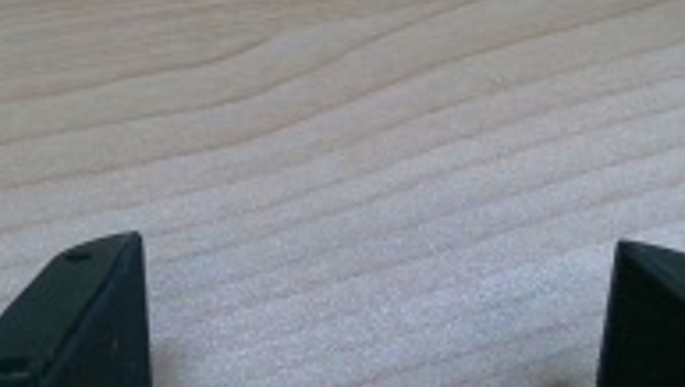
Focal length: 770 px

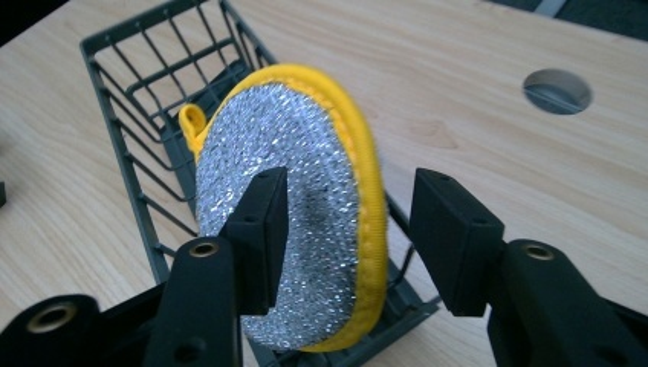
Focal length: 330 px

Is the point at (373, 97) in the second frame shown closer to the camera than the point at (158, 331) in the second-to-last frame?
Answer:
no
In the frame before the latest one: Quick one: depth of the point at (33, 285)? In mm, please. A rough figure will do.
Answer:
approx. 77 mm
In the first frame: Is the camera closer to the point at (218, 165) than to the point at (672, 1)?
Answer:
yes
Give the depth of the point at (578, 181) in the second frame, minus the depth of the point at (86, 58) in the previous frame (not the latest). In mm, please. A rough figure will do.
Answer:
89 mm
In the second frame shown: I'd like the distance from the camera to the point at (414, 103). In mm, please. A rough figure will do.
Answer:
approx. 275 mm
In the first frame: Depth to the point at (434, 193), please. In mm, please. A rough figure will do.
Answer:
approx. 128 mm
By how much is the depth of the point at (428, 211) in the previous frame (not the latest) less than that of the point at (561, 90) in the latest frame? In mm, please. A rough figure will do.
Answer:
147 mm
